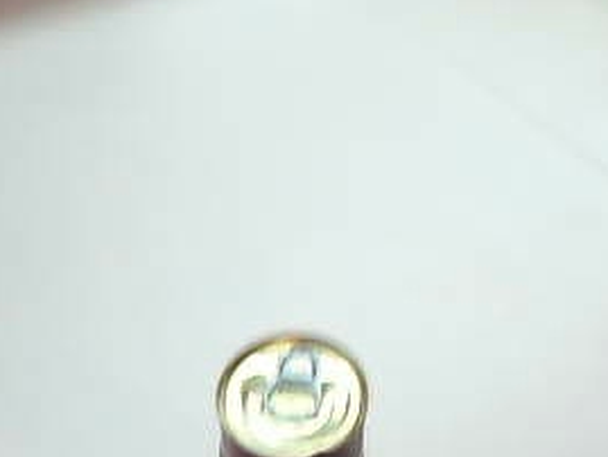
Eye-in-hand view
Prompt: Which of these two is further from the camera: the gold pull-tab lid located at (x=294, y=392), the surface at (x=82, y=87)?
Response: the surface at (x=82, y=87)

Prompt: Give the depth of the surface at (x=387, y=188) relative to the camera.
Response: approximately 62.2 cm

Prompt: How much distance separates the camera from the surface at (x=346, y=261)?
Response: approximately 57.4 cm

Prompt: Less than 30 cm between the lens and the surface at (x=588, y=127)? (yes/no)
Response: no

